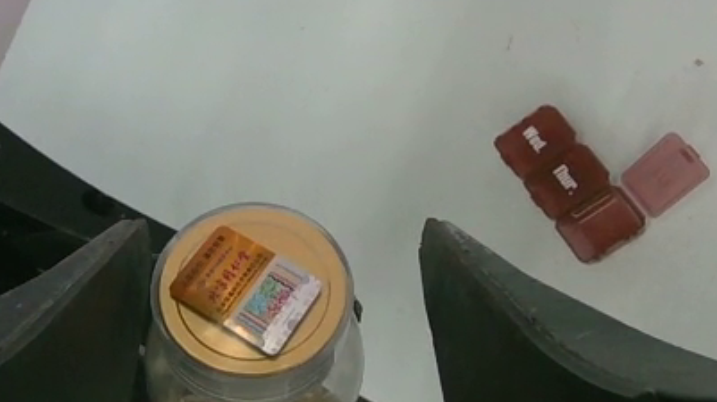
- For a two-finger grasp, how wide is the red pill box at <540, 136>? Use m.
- Around 0.040 metres
